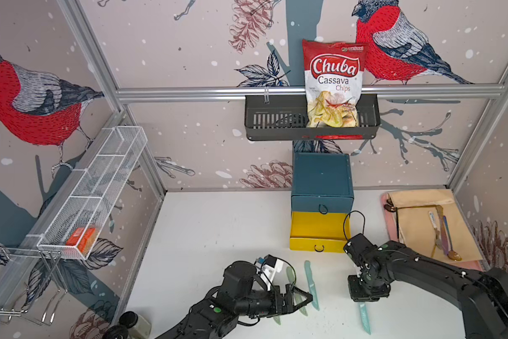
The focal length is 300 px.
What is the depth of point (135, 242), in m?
1.124
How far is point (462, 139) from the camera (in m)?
1.147
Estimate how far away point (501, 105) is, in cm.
97.1
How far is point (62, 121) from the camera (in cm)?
76.8
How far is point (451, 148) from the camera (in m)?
1.170
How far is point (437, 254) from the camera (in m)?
1.026
